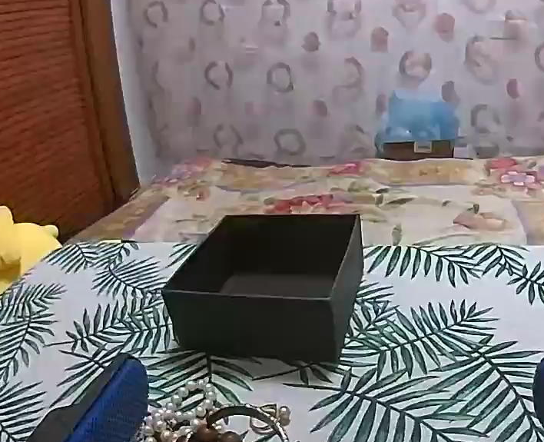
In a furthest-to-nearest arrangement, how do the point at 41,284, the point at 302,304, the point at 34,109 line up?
the point at 34,109, the point at 41,284, the point at 302,304

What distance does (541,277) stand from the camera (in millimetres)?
362

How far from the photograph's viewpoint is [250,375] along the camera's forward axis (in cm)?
32.7

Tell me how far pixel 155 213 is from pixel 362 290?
1.038 meters

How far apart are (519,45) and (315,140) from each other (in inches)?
42.40

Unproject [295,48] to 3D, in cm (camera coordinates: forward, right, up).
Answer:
(213.5, 9.4, 81.1)

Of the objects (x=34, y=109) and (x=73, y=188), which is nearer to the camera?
(x=34, y=109)

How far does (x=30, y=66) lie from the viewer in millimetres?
1165

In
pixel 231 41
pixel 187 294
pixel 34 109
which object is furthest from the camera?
pixel 231 41

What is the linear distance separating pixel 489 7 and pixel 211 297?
2045 millimetres

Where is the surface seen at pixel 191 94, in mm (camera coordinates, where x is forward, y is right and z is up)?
(2366, -425, 648)

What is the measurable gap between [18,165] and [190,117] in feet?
4.435

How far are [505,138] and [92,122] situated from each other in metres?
1.750

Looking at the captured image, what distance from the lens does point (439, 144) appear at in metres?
1.971

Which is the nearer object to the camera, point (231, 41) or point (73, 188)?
point (73, 188)

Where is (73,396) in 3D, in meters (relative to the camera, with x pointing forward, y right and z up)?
(0.329, -0.159, -0.133)

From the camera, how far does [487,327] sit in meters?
0.322

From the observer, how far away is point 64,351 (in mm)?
381

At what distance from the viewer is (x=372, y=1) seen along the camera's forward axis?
6.432ft

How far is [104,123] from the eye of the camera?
4.971 feet

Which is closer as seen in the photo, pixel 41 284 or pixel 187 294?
pixel 187 294

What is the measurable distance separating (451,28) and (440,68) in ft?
0.648

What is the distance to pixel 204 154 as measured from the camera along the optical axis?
2.486m
